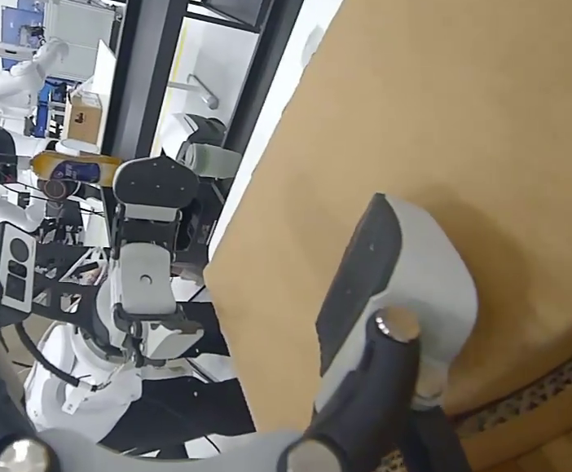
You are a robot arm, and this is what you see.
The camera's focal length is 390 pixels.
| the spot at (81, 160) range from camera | 74 cm |
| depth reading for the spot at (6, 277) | 23 cm |
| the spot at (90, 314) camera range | 31 cm |
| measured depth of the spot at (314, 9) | 43 cm |
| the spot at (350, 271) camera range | 10 cm |
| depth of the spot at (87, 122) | 156 cm |
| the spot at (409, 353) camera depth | 8 cm |
